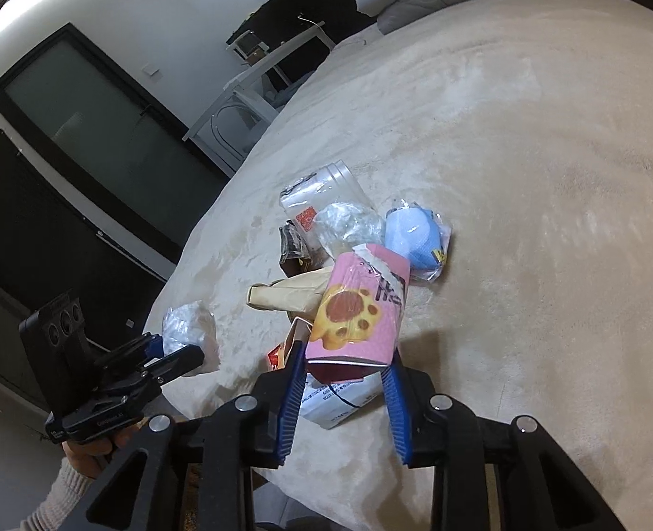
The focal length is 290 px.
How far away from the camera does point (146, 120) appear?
4.202ft

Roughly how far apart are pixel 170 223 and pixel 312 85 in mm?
1031

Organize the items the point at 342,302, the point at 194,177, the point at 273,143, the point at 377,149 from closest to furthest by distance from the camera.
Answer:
1. the point at 342,302
2. the point at 377,149
3. the point at 273,143
4. the point at 194,177

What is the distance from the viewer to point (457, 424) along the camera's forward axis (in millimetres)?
64

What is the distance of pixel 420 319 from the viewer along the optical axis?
0.631ft

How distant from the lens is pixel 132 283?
111.4 cm

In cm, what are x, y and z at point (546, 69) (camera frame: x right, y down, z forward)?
(28.5, -26.7, 23.2)

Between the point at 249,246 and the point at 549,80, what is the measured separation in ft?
1.617

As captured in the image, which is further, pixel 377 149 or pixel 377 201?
pixel 377 149

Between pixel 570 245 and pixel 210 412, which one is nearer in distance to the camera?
pixel 570 245

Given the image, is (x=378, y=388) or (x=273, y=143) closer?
(x=378, y=388)

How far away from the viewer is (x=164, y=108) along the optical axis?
1.348 meters

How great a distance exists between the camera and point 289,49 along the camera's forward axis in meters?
1.214

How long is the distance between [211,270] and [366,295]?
1.424 feet

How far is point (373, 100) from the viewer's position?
17.97 inches

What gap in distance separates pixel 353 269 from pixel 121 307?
1.371 meters

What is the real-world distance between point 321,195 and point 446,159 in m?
0.127

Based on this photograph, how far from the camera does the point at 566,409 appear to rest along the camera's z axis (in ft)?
0.339

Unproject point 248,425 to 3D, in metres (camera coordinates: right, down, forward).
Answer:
(-0.022, 0.044, 0.070)

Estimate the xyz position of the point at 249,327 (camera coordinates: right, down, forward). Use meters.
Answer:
(-0.094, 0.074, 0.338)

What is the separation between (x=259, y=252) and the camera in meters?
0.407

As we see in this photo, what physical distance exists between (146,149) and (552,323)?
1.782 m

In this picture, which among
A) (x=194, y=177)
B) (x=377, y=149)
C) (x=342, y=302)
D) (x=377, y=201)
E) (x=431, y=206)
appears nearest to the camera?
(x=342, y=302)
